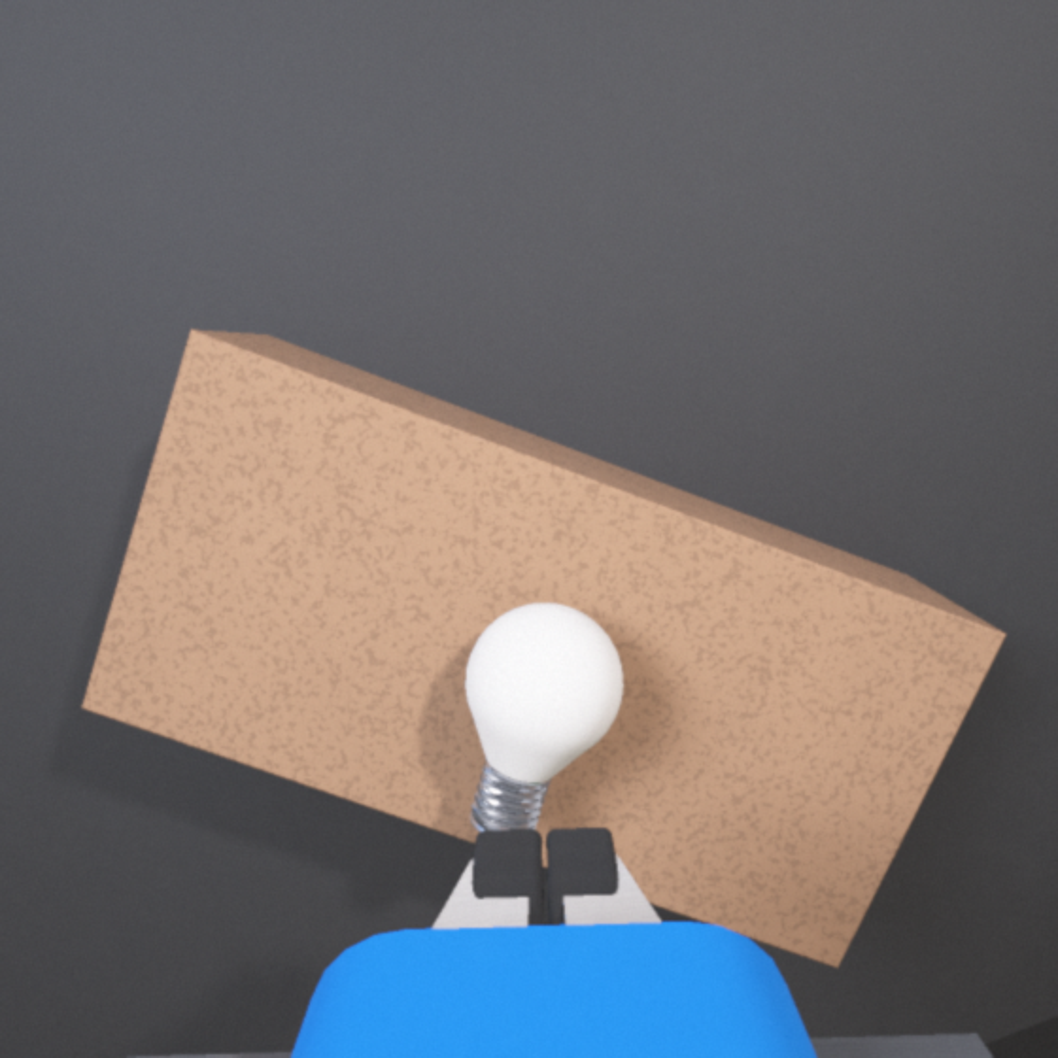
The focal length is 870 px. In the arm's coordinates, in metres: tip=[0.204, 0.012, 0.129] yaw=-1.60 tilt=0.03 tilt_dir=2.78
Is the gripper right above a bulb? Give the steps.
Bulb: pixel (537, 705)
Going straight down, the gripper lands at: (543, 744)
Offset right in the picture ~ -0.001 m
Offset up in the picture ~ 0.010 m
Picture right, in the arm's axes = (cos(yaw), sin(yaw)) = (cos(-1.60), sin(-1.60)) = (-0.029, -1.000)
Picture up, in the arm's axes = (-sin(yaw), cos(yaw)) = (1.000, -0.029)
Move = offset right * picture right + offset up * picture up = -0.001 * (-0.029, -1.000) + 0.010 * (1.000, -0.029) = (0.010, 0.001) m
New position = tip + move = (0.204, 0.012) + (0.010, 0.001) = (0.214, 0.013) m
Length of the move = sqrt(0.010**2 + 0.001**2) = 0.010 m
Lined up (within 0.02 m)? 0.010 < 0.02, so yes
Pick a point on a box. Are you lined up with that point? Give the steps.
Box: pixel (427, 529)
Going straight down, the gripper lands at: (543, 744)
Offset right in the picture ~ -0.027 m
Offset up in the picture ~ 0.042 m
Picture right, in the arm's axes = (cos(yaw), sin(yaw)) = (cos(-1.60), sin(-1.60)) = (-0.029, -1.000)
Picture up, in the arm's axes = (-sin(yaw), cos(yaw)) = (1.000, -0.029)
Move = offset right * picture right + offset up * picture up = -0.027 * (-0.029, -1.000) + 0.042 * (1.000, -0.029) = (0.043, 0.026) m
New position = tip + move = (0.204, 0.012) + (0.043, 0.026) = (0.247, 0.038) m
Length of the move = sqrt(0.043**2 + 0.026**2) = 0.050 m
Lined up (within 0.02 m)? 0.050 >= 0.02, so no
